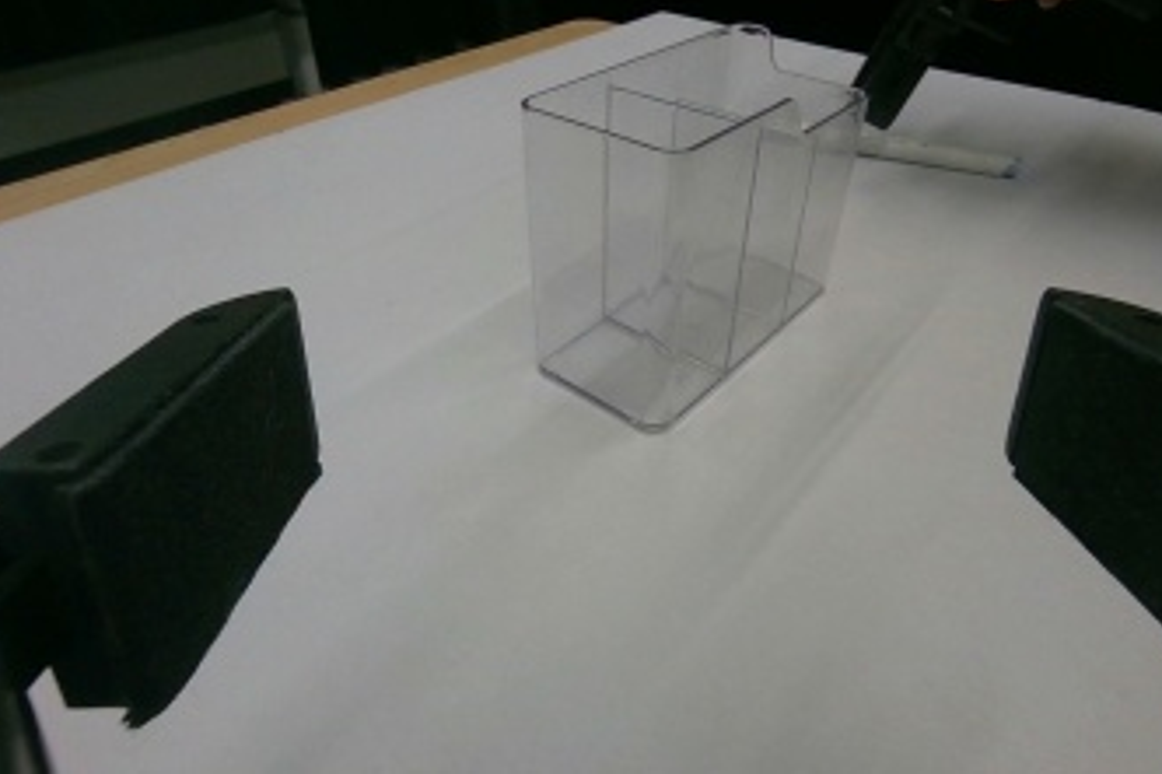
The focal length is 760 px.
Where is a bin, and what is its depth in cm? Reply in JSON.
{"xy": [687, 232], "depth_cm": 21.8}
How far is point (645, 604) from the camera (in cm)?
20.7
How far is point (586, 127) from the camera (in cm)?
21.3
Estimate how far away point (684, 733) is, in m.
0.178
